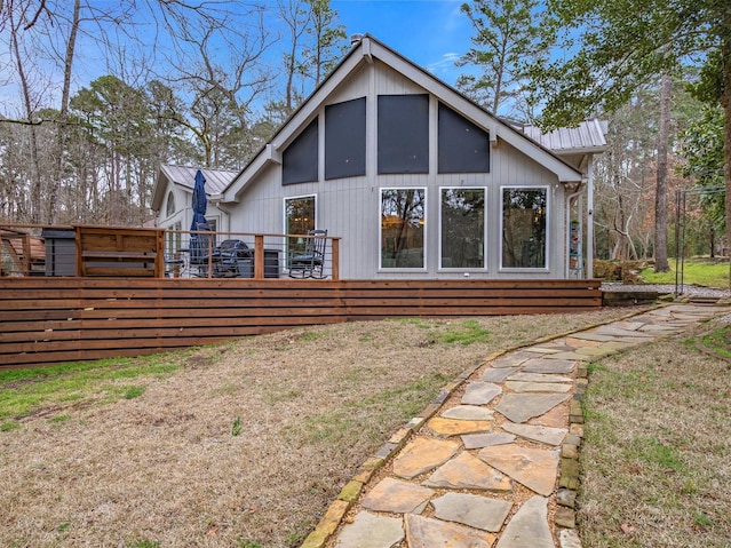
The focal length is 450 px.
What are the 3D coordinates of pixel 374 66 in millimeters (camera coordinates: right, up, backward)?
(179, 4054, -8758)

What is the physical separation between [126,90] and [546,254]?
12.6 metres

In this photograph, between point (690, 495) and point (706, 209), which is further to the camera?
point (706, 209)

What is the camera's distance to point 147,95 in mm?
16333

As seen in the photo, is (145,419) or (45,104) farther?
(45,104)

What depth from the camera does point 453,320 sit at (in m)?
7.42

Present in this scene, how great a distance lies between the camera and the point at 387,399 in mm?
3631

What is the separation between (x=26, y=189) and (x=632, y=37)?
15.1m

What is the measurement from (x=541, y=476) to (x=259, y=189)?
29.8 feet

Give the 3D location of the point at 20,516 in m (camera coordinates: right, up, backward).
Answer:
(-1.78, -1.25, -2.30)

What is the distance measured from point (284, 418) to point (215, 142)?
1821 cm

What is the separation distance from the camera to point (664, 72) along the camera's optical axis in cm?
590

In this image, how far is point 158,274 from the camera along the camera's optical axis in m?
6.96

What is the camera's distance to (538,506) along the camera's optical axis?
2.05 metres

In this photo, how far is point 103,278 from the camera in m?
6.63

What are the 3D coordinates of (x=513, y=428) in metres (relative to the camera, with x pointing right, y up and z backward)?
(0.97, -1.02, -2.95)

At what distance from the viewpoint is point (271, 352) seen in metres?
5.96

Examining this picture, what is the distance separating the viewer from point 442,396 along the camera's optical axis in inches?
141

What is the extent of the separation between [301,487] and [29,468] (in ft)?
6.15

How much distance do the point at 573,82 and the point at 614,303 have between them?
4583mm

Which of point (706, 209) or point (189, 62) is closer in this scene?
point (189, 62)

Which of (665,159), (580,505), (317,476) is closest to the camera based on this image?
(580,505)

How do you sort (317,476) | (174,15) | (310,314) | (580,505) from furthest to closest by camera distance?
(310,314) → (174,15) → (317,476) → (580,505)
